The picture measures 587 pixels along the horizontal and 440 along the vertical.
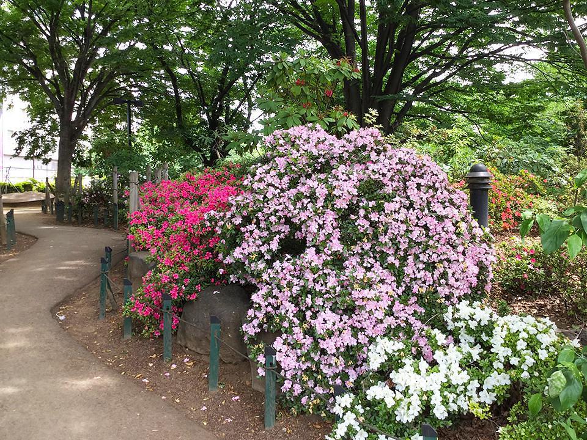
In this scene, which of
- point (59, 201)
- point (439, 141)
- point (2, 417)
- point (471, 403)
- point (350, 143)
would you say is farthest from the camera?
point (59, 201)

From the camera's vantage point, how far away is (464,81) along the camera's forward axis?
37.9 feet

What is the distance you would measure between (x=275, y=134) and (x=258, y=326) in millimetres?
1970

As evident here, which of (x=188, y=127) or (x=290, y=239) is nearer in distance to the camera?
(x=290, y=239)

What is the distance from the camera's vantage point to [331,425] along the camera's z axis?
12.0 ft

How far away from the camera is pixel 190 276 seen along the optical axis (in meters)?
5.23

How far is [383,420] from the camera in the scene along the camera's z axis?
10.3 feet

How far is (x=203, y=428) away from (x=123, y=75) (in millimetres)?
15890

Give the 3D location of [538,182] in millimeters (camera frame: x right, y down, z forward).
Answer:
(5018, -772, 9768)

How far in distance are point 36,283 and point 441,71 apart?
960cm

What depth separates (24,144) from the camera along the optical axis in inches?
758

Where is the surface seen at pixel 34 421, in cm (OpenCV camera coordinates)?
(-205, 160, 366)

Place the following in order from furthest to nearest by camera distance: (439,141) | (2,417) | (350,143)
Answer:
(439,141) > (350,143) > (2,417)

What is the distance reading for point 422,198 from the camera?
13.9 ft

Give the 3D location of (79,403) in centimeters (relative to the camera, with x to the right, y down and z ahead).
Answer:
(-183, 158, 398)

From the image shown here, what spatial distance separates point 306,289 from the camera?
381 cm

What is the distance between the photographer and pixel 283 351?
368cm

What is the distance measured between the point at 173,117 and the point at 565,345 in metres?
15.7

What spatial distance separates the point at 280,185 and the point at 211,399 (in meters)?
2.03

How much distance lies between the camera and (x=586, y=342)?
3904 mm

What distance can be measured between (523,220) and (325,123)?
400cm

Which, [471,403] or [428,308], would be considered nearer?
[471,403]

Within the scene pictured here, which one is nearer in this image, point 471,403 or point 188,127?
point 471,403
